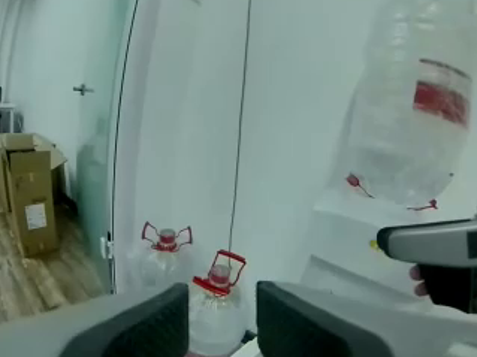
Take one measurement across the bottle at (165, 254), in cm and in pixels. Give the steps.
Actual size ≈ 17.7 cm
Opposite edges: (143, 254), (189, 256)
Size in the image = sqrt((189 - 143)^2 + (256 - 254)^2) = 46 px
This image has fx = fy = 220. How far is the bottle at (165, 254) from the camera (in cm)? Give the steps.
Distance = focal length * actual size / size in the image = 220 * 17.7 / 46 = 84.7 cm
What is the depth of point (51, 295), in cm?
91.5
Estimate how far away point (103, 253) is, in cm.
87.7
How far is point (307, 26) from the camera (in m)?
0.619
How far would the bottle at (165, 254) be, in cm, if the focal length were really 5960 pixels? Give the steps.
Distance = focal length * actual size / size in the image = 5960 * 17.7 / 46 = 2293.3 cm
